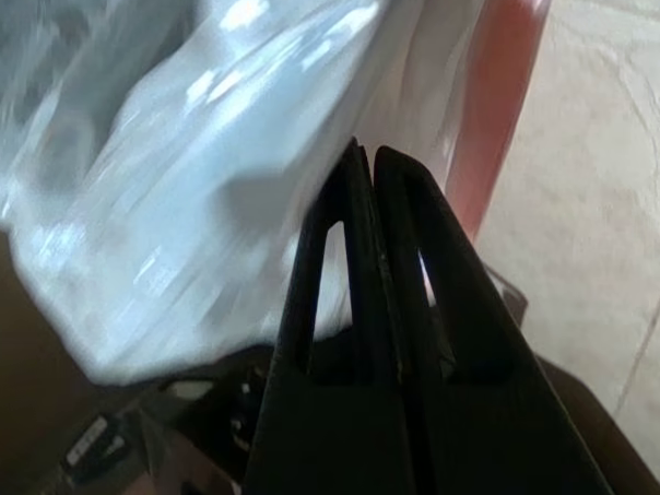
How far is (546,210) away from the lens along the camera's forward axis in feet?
1.66

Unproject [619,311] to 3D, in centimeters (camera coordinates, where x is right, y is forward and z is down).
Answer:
(20.8, 51.6, 4.6)

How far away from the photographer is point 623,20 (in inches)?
15.12

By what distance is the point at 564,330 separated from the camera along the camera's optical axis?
56.8cm

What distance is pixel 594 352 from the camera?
1.839 ft

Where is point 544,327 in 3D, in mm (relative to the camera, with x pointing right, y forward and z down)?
(174, 584, 64)

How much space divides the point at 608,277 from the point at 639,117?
0.435 ft

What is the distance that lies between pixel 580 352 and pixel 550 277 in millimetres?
73

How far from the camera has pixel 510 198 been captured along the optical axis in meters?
0.52

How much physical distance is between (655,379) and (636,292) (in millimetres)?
84

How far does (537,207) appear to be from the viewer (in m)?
0.51

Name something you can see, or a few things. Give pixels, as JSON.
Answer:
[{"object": "pink handle", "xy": [513, 45]}]

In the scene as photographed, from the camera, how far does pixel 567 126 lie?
17.77 inches

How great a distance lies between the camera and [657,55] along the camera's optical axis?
38.4cm
